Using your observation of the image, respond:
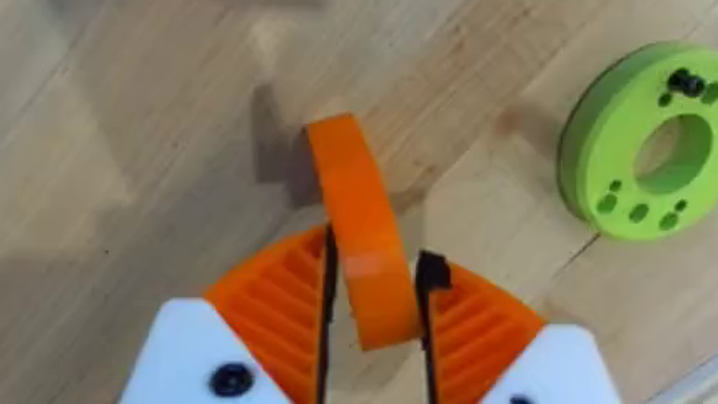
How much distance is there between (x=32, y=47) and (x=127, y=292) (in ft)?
0.33

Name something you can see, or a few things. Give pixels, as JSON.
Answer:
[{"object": "lime-green ring", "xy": [658, 142]}]

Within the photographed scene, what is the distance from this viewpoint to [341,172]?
20.4 centimetres

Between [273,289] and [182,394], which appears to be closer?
[182,394]

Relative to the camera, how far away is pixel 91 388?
0.27m

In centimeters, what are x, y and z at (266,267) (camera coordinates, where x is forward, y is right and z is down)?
(17.3, -2.6, 1.9)

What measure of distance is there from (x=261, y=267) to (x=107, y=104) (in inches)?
3.55

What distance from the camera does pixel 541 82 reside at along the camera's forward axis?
252 mm

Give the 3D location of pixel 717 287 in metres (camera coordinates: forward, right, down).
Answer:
(0.338, 0.201, 0.048)

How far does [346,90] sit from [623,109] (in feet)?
0.36

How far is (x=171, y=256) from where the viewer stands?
247 millimetres

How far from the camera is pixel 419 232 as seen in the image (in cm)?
27.1

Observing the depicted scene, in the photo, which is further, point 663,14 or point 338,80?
point 663,14

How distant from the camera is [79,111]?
0.21 m

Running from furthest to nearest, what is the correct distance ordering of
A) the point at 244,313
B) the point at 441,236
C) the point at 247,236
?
the point at 441,236 > the point at 247,236 > the point at 244,313

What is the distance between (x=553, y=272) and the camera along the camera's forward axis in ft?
0.99

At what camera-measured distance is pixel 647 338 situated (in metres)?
0.34

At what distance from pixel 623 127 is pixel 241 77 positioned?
0.15 m
